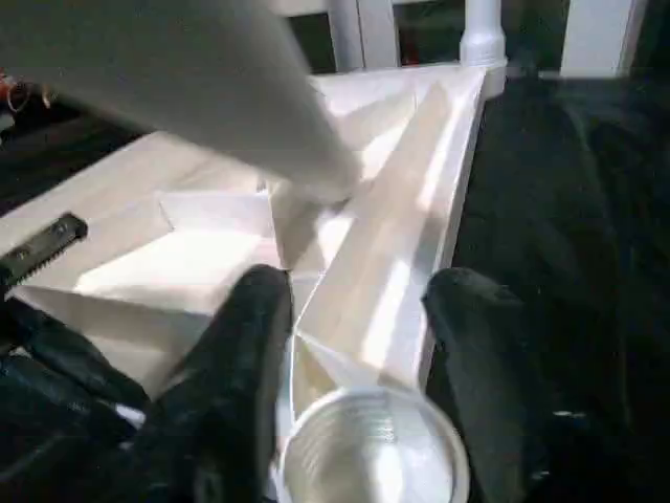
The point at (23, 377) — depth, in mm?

I'd estimate 163 millimetres.

